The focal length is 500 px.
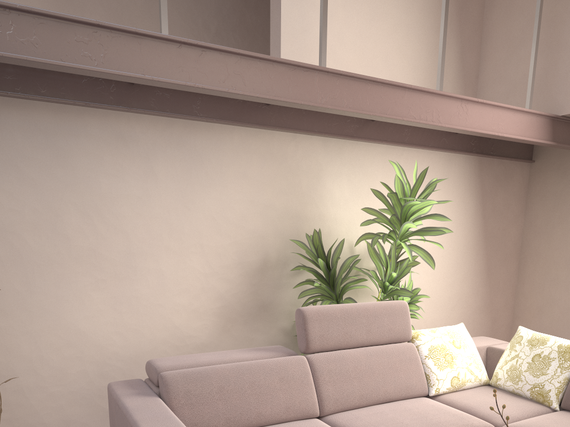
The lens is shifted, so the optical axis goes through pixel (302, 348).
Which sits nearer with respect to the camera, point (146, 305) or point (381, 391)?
point (381, 391)

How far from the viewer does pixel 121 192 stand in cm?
304

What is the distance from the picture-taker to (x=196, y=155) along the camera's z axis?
3216mm

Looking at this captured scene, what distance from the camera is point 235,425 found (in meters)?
2.47

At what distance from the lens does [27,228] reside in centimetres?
284

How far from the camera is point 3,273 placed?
9.26 feet

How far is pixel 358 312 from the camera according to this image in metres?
2.97

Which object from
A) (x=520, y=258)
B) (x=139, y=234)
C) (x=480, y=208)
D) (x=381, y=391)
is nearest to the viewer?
(x=381, y=391)

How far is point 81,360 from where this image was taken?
312 cm

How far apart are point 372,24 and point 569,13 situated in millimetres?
1403

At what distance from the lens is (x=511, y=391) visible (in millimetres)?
3148

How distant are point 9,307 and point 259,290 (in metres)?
1.57

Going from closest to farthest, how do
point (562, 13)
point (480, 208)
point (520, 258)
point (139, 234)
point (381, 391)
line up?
point (381, 391) < point (139, 234) < point (562, 13) < point (480, 208) < point (520, 258)

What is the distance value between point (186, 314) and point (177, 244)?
46cm

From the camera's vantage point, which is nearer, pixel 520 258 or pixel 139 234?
pixel 139 234

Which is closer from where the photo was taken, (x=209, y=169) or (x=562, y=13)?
(x=209, y=169)

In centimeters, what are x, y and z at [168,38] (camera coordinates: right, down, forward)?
(-62, -143, 233)

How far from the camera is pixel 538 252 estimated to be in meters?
4.77

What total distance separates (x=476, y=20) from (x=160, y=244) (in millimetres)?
3303

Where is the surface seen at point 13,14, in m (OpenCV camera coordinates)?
(-1.17, -1.36, 2.05)

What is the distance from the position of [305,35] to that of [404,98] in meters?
0.99

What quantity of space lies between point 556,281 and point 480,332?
0.81 m

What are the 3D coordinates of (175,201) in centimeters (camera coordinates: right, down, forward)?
(-80, -93, 321)
